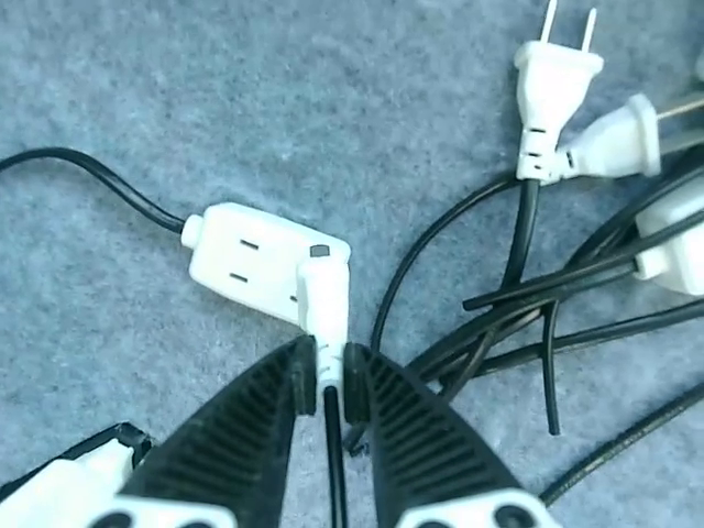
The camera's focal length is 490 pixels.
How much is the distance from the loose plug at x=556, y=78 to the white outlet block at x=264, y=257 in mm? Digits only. 106
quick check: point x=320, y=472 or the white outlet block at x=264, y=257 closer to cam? white outlet block at x=264, y=257
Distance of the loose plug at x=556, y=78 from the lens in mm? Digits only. 148
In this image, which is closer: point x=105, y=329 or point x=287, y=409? point x=287, y=409
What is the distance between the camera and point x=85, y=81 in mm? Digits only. 182
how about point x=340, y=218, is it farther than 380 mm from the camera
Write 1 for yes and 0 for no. 0
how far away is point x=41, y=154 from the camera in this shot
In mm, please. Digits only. 185
